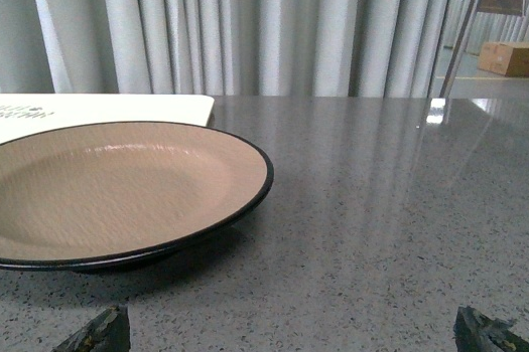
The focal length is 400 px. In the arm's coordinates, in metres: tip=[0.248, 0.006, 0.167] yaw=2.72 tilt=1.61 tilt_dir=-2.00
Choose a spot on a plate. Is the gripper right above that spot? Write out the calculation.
Plate: pixel (101, 193)
Where the gripper would land: below the picture
Error right in the picture ≈ -0.125 m
Error up in the picture ≈ 0.207 m
Picture right, in the arm's axes = (cos(yaw), sin(yaw)) = (cos(2.72), sin(2.72)) = (-0.912, 0.409)
Picture up, in the arm's axes = (-sin(yaw), cos(yaw)) = (-0.409, -0.912)
Move = error right × picture right + error up × picture up = -0.125 × (-0.912, 0.409) + 0.207 × (-0.409, -0.912) = (0.029, -0.240) m
New position = tip + move = (0.248, 0.006) + (0.029, -0.240) = (0.277, -0.234) m
Length of the move = √(0.029² + (-0.240)²) = 0.242 m
Lined up (within 0.02 m)? 0.242 ≥ 0.02, so no
